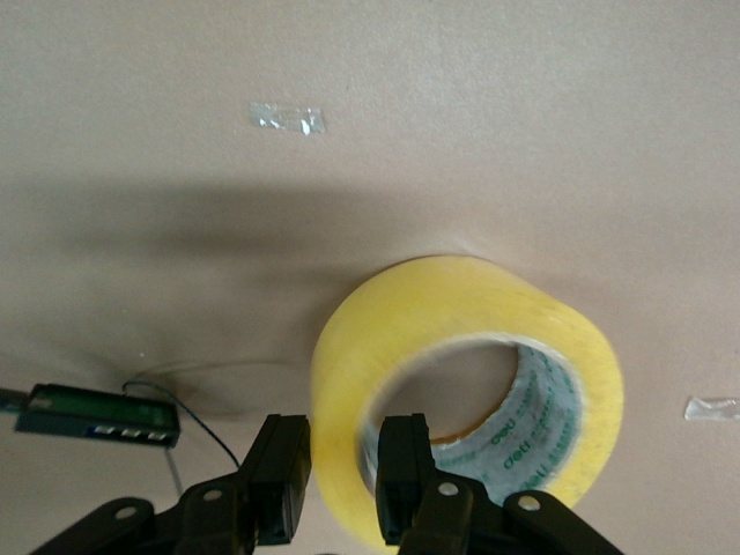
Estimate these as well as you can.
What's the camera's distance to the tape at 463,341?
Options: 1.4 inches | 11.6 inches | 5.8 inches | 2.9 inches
5.8 inches
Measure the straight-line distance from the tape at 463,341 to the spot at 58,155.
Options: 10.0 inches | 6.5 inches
6.5 inches
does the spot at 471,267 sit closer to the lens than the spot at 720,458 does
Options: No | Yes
Yes
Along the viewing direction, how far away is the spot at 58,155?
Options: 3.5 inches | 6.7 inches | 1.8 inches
6.7 inches
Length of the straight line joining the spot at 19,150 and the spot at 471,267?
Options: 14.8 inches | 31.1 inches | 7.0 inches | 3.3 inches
7.0 inches
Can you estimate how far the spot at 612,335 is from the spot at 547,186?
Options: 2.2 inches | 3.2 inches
3.2 inches
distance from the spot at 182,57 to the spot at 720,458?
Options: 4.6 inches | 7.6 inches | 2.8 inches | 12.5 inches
12.5 inches
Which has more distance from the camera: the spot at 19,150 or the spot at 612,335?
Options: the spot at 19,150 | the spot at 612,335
the spot at 612,335
